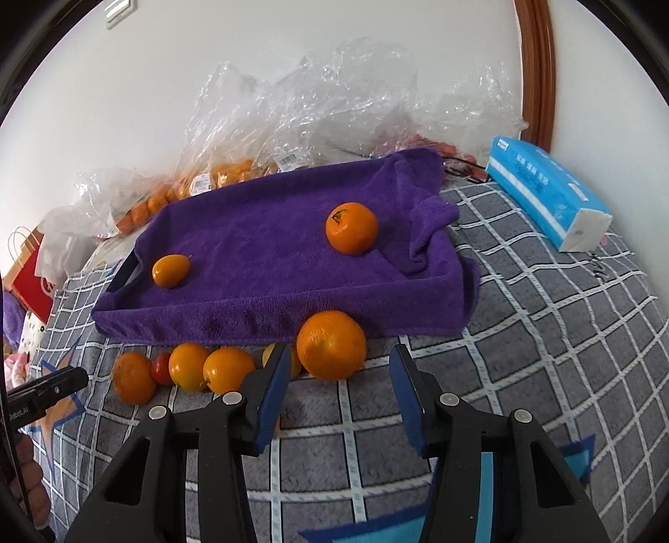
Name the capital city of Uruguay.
Montevideo

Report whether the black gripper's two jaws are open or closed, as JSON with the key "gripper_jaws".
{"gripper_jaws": "open"}

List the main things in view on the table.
orange fruits, purple towel, clear plastic bags, blue and white box

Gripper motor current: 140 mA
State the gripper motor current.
The gripper motor current is 140 mA.

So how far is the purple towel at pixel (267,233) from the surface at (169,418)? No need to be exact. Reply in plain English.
The estimated distance from the surface at (169,418) to the purple towel at pixel (267,233) is 218 millimetres.

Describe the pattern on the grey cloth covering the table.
white crisscrossing grid lines

